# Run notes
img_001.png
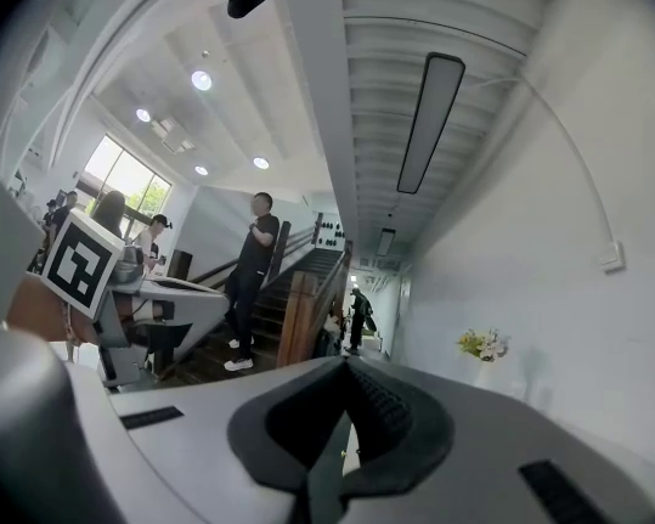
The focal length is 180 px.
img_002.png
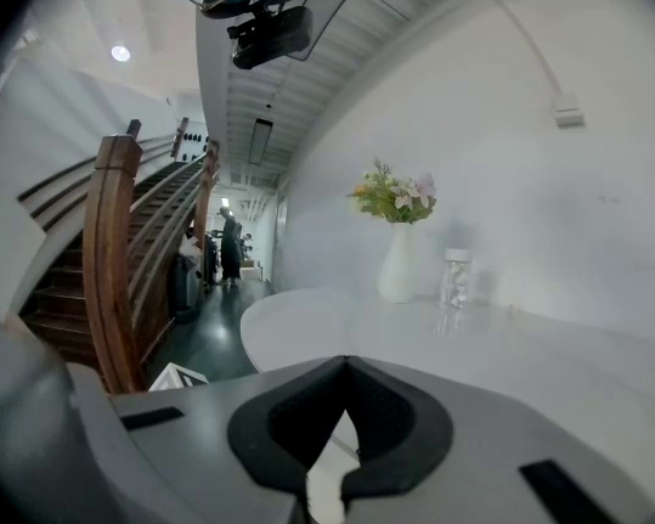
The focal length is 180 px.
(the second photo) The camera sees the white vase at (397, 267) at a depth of 1.4 ft.
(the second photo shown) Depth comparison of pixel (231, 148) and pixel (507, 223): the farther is pixel (231, 148).
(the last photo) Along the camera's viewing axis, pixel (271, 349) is 0.7 ft out.
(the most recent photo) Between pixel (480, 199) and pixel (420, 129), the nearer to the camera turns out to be pixel (480, 199).
